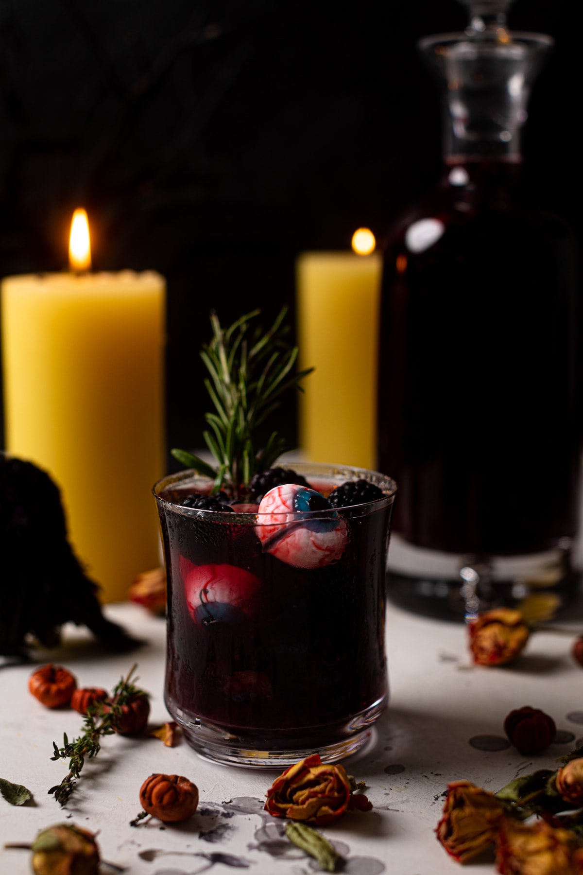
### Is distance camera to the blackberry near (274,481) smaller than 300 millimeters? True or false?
false

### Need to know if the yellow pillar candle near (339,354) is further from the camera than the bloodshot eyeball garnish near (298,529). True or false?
true

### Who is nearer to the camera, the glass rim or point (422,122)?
glass rim

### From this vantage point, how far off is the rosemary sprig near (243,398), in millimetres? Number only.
553

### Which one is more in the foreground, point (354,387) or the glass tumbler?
glass tumbler

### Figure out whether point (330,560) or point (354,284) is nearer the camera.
point (330,560)

